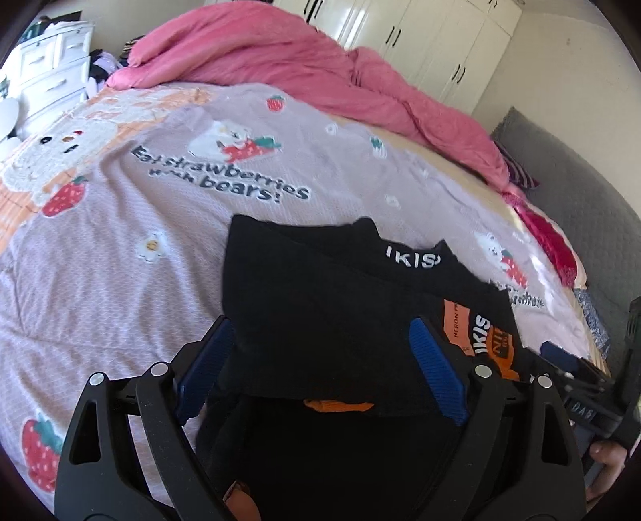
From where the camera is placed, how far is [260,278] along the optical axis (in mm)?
198

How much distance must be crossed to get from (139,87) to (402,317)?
878mm

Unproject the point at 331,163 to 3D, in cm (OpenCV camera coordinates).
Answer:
(2.0, -15.1, 38.5)

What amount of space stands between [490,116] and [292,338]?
3.043m

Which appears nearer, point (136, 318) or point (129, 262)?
point (136, 318)

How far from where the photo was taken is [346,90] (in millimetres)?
753

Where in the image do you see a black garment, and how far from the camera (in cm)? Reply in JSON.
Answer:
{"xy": [320, 320], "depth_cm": 19.4}

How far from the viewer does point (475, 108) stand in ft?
6.661

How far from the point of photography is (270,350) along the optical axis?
160mm

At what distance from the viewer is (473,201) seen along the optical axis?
550 millimetres

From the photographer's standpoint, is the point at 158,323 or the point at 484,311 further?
the point at 484,311

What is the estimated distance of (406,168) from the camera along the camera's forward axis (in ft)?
1.743

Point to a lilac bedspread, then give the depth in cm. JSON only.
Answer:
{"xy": [119, 240], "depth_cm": 17.3}

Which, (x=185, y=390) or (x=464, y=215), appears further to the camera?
(x=464, y=215)

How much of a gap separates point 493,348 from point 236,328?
0.934 ft

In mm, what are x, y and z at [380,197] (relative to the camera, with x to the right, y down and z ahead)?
(100, -95, 389)

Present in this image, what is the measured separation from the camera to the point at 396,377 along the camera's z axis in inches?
7.12

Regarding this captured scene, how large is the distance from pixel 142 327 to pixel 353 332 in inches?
6.63

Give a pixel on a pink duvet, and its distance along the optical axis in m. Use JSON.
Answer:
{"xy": [301, 67], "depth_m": 0.687}

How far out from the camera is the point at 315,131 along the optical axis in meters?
0.472
